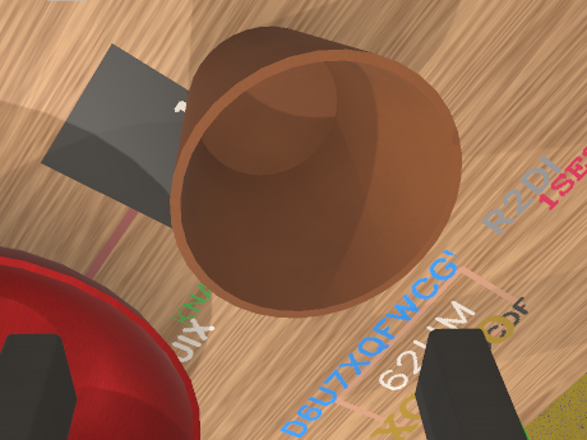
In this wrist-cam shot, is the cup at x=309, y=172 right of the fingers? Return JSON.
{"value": true}

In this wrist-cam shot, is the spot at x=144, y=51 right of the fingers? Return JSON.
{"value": false}

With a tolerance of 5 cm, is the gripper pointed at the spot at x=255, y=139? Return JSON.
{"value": true}

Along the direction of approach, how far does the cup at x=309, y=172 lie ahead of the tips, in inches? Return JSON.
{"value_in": 5.7}

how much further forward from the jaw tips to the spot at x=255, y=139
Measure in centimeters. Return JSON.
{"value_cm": 15.0}

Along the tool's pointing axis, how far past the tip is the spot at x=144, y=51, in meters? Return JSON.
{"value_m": 0.150}

